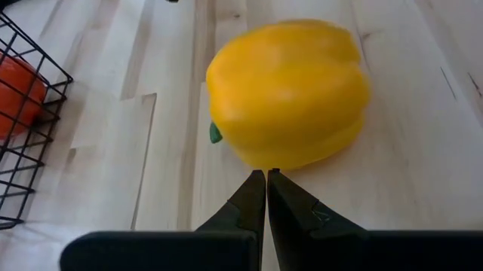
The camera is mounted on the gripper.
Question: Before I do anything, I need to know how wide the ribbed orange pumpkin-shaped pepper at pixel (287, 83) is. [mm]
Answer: Roughly 74 mm

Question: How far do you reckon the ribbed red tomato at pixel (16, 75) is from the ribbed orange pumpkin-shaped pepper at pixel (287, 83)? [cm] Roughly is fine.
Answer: Roughly 26 cm

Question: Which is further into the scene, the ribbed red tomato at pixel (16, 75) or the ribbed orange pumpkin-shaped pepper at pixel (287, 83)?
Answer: The ribbed red tomato

